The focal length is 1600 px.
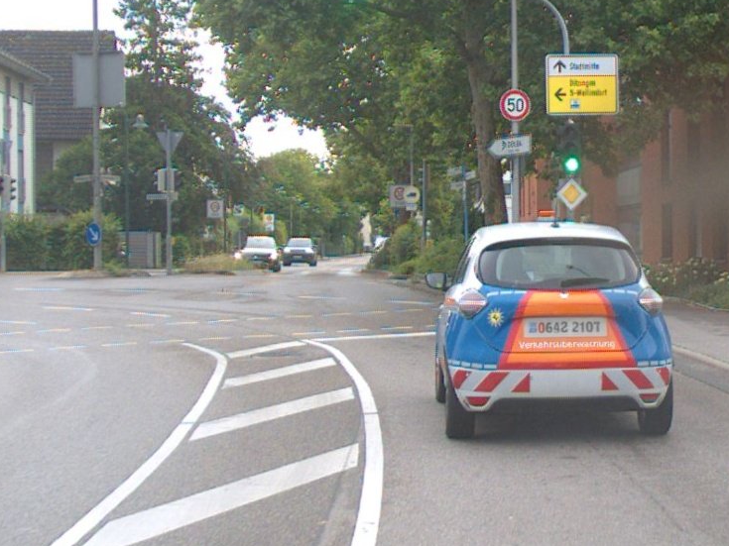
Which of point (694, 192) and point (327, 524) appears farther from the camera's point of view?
point (694, 192)

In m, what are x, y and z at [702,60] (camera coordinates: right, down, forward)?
(6.75, -4.06, 31.57)

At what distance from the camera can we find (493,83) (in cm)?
3638

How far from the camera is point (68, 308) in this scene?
3340 cm

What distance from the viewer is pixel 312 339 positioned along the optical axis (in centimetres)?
2339

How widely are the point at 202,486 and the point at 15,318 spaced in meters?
21.4

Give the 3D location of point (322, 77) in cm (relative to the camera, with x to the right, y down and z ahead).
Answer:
(-150, -686, 5959)

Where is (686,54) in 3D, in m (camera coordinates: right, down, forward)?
(6.31, -4.13, 31.04)

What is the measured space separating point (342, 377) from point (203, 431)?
443 centimetres

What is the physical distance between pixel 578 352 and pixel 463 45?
82.5 feet

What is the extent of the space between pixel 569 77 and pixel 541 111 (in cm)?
420

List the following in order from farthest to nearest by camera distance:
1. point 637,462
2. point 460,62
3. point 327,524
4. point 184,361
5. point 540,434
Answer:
point 460,62, point 184,361, point 540,434, point 637,462, point 327,524

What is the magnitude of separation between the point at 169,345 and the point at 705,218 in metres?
19.3

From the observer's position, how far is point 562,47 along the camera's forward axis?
31863 mm

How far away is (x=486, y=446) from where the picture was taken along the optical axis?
1137 centimetres

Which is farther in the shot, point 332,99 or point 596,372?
point 332,99

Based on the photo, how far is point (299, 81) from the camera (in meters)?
60.1

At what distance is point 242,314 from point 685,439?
741 inches

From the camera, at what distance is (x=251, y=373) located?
18509mm

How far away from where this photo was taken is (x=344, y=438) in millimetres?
12280

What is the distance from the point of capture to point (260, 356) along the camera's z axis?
2085 cm

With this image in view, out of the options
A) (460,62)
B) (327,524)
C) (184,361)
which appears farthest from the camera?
(460,62)

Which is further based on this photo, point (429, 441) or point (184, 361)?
point (184, 361)
